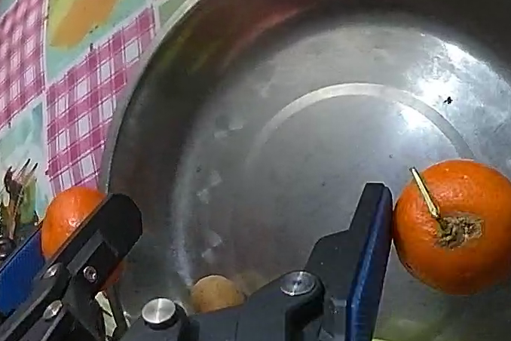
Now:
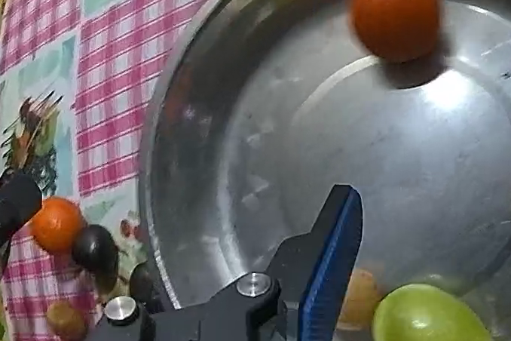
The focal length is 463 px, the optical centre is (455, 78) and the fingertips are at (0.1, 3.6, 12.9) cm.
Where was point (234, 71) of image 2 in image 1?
[179, 124]
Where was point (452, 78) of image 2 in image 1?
[392, 109]
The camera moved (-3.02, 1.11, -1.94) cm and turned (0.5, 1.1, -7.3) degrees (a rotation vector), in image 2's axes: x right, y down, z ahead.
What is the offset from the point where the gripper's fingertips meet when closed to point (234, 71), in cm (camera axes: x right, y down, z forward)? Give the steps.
Same point in image 1: (179, 124)
Lens distortion: too large to triangulate
Depth ≈ 20.8 cm
Right of the camera ≈ -10.8 cm
Down from the camera ≈ -0.3 cm
Offset = (right, down, depth) - fingertips = (-10.8, -0.3, 20.8) - (0.1, 3.6, 12.9) = (-10.9, -3.9, 7.9) cm
Between the fingers? no
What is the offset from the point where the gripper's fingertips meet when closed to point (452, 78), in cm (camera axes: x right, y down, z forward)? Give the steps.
Same point in image 1: (392, 109)
Lens distortion: small
Without the rotation = (392, 109) rotated by (-0.5, -1.1, 7.3) degrees = (379, 104)
Parallax in x = 379 - 452 = -73 px
Pixels from centre = 379 - 455 = -76 px
Depth = (focal length × move right - pixels from centre × move ahead) / parallax = (463 × (-3.02) - (-76) × (-1.94)) / (-73) = (-1398.26 - 147.44) / (-73) = -1545.7 / (-73) = 21.2 cm
Right of the camera = (x - centre x) × depth / focal length = (452 - 455) × 21.2 / 463 = -0.1 cm
Down from the camera = (y - centre y) × depth / focal length = (78 - 78) × 21.2 / 463 = 0.0 cm
Offset = (right, down, depth) - fingertips = (-0.1, 0.0, 21.2) - (0.1, 3.6, 12.9) = (-0.2, -3.6, 8.3) cm
Between the fingers? no
